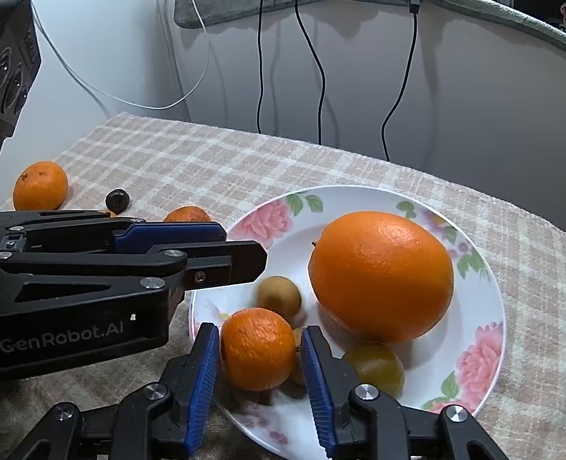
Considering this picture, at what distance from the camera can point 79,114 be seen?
1.329 ft

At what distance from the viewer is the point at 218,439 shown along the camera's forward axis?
0.130 meters

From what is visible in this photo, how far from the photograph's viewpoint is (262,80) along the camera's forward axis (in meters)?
0.496

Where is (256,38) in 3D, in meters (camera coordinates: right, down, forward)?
(-0.037, -0.319, 0.442)

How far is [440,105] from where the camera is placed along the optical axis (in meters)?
0.380

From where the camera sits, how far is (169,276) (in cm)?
9.6

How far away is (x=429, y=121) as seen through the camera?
40.6 cm

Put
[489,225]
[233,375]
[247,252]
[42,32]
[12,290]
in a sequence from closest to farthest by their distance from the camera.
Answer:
[12,290] → [233,375] → [247,252] → [489,225] → [42,32]

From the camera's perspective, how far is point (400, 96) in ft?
1.264

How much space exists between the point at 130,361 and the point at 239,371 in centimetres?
9.6

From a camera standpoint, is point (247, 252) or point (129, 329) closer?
point (129, 329)

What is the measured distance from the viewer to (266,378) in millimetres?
111

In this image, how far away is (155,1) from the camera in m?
0.440

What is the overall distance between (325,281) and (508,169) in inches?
16.34

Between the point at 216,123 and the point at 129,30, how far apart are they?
0.271m

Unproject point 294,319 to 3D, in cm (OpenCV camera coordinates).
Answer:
(0.7, 5.2, 17.7)

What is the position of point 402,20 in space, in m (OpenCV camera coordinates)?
(0.165, -0.283, 0.323)

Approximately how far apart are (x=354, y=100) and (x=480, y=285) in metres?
0.372

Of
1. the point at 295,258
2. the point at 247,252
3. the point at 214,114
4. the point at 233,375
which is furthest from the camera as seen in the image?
the point at 214,114

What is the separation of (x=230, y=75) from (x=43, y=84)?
0.328 m

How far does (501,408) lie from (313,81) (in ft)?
1.580

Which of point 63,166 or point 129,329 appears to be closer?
point 129,329

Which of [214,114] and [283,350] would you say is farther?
[214,114]
